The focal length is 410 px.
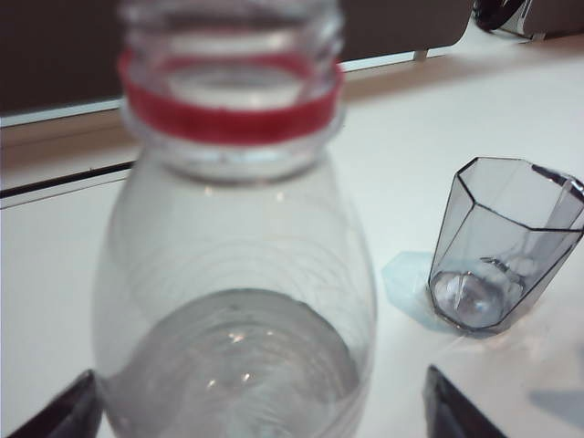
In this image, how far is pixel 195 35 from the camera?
0.500 m

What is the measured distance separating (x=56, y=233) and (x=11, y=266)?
0.042 metres

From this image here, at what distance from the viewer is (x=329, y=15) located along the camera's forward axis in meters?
0.585

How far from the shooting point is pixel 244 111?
0.501m

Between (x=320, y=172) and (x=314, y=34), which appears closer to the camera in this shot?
(x=320, y=172)

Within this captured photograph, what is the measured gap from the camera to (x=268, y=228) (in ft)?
1.197

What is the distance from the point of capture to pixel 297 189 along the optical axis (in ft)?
1.363

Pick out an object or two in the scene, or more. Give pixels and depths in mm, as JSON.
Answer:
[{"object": "bottle", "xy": [233, 256], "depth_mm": 333}]

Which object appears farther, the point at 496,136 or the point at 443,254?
the point at 496,136

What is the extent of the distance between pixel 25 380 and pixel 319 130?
15.56 inches

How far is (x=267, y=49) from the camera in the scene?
1.831ft

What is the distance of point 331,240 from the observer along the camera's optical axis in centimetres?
35.8

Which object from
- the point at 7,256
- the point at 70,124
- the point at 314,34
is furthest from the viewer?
the point at 314,34

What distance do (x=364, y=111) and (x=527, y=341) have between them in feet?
1.237

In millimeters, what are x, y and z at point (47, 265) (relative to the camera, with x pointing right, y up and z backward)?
(-188, -34, -310)

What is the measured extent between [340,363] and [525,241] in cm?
13.1

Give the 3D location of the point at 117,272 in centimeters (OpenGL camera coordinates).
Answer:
(-13.6, -3.9, -31.1)

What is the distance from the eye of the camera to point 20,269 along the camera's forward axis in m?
0.305
